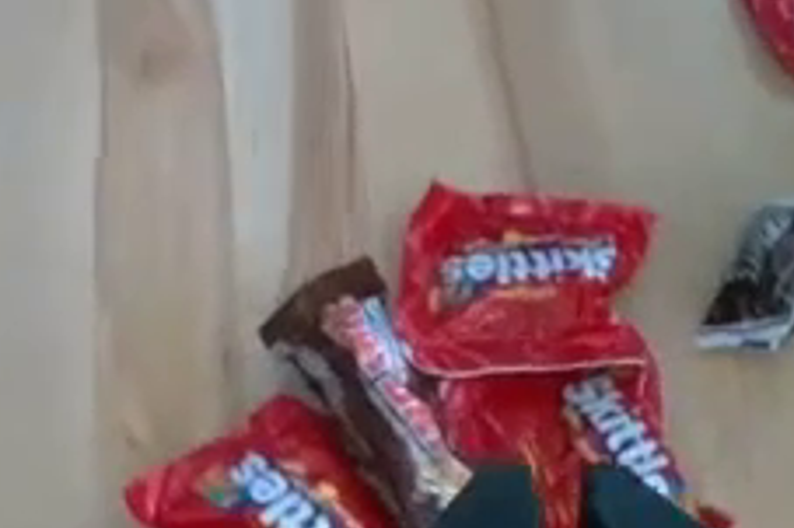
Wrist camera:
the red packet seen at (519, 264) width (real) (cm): 6.4
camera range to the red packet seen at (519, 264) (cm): 34.9
